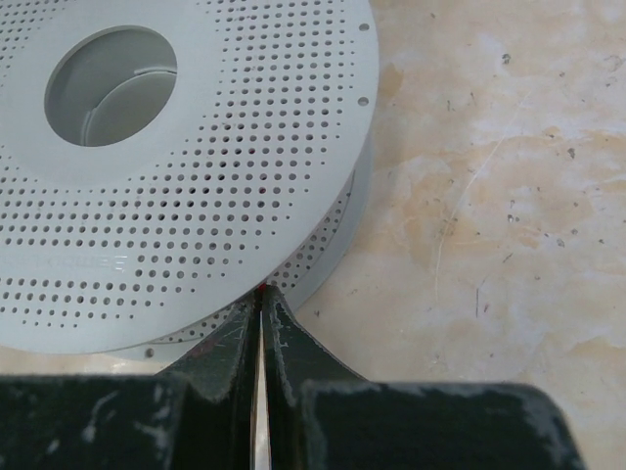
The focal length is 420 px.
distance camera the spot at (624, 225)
Seen from the camera, the spot at (624, 225) lies at a depth of 184 millimeters.
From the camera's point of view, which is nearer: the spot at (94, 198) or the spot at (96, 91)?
Weighing the spot at (94, 198) against the spot at (96, 91) for camera distance, the nearer is the spot at (94, 198).
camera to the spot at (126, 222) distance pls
In this image, the depth of the spot at (126, 222) is roughly 132 millimeters.
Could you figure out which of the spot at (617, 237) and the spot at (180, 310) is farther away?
Ranking the spot at (617, 237) and the spot at (180, 310) by depth, the farther comes out as the spot at (617, 237).
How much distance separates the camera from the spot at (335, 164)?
Measured from the camera, the spot at (335, 164) is 133 millimeters away.
